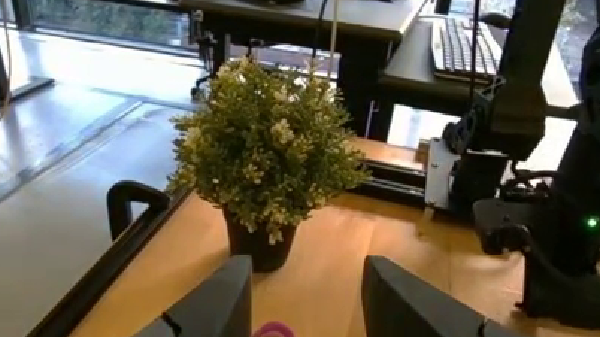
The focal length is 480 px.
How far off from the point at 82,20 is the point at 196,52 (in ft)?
2.82

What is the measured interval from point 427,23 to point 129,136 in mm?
1760

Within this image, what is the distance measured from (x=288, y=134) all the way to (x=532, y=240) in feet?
0.80

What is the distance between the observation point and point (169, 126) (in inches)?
105.27

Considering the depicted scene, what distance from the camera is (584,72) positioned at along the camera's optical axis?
0.41 m

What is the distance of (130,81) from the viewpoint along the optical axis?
10.318ft

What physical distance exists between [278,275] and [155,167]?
1.89 m

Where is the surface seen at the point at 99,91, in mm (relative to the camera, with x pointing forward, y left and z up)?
(2962, 1260, 481)

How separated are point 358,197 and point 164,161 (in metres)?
1.81

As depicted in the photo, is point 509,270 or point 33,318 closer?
point 509,270

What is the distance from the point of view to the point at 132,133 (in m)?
2.55

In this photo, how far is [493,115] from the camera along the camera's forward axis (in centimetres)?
58.2

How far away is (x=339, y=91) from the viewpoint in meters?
0.97

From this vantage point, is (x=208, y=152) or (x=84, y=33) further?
(x=84, y=33)

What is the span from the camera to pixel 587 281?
1.438 feet

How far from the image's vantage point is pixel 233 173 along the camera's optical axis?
0.42 meters

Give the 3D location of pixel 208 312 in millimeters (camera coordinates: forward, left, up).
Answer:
(72, 14, -22)

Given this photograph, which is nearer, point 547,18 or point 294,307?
point 294,307

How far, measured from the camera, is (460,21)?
50.47 inches

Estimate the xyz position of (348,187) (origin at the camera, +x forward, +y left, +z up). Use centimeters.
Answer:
(44.8, -4.3, -1.8)

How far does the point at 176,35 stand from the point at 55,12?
953 mm

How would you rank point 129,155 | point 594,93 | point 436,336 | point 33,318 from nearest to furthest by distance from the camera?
point 436,336, point 594,93, point 33,318, point 129,155

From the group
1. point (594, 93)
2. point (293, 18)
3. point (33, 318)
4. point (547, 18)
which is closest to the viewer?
point (594, 93)
